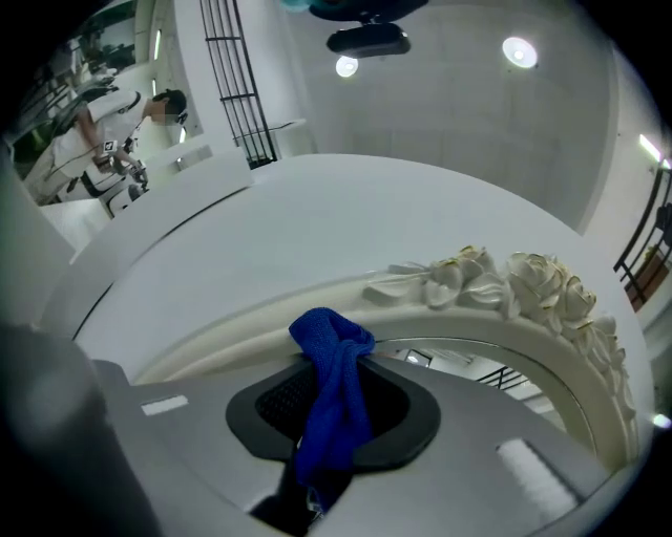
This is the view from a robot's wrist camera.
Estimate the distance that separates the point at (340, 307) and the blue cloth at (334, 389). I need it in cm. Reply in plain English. It comes to 5.3 cm.
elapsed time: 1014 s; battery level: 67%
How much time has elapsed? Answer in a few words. 1014 s
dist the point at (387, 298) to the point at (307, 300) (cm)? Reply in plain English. My estimate is 5.9 cm.
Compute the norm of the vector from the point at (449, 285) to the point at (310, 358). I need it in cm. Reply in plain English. Close to 10.7 cm.
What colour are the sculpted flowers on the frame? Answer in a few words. Cream white with gold edges
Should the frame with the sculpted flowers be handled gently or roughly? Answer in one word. Gently
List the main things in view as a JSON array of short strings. ["cloth", "mirror with a floral frame", "gripper", "person", "ceiling lights", "metal railing"]
